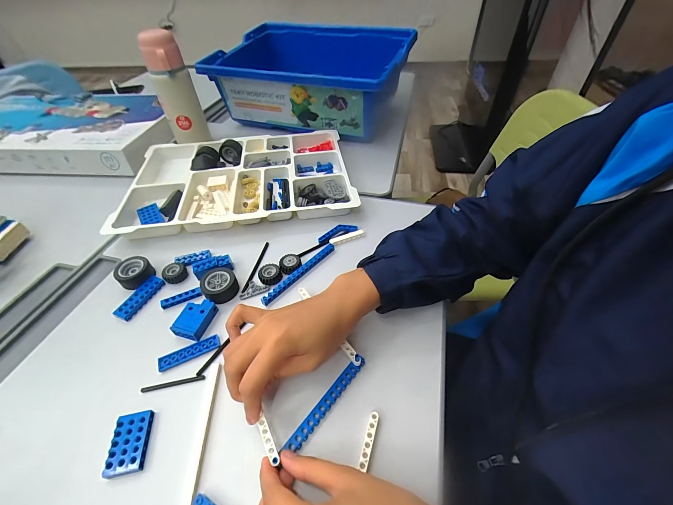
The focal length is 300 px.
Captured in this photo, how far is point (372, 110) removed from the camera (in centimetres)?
62.3

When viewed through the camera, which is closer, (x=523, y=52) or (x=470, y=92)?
(x=523, y=52)

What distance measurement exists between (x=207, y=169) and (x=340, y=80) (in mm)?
285

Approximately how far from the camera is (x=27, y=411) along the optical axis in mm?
292

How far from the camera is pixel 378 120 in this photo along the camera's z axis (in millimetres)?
650

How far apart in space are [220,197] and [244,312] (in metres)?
0.280

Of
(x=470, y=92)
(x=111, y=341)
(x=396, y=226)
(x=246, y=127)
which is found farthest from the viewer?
(x=470, y=92)

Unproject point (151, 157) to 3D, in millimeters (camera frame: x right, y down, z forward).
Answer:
(-360, -185, 581)

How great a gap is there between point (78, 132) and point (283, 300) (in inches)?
23.44

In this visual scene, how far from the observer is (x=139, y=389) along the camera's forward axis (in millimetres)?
303

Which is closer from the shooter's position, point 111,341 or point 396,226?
point 111,341

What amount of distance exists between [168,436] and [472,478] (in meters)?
0.319

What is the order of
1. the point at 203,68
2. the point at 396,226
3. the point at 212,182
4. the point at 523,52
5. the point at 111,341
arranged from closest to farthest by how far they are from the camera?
the point at 111,341 < the point at 396,226 < the point at 212,182 < the point at 203,68 < the point at 523,52

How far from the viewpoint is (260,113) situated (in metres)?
0.670

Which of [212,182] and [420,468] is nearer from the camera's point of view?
[420,468]

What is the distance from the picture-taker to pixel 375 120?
0.644m

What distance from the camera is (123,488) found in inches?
9.82

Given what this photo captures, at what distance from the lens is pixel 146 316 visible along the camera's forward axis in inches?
14.32

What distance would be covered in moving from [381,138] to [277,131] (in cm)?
24.0

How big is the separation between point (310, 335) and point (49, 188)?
0.628 meters

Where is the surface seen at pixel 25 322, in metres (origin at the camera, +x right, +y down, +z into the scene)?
(-0.388, 0.087, 0.373)

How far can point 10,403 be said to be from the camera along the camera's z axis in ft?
0.983

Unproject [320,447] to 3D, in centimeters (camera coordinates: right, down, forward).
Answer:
(-1.4, 17.2, 26.3)
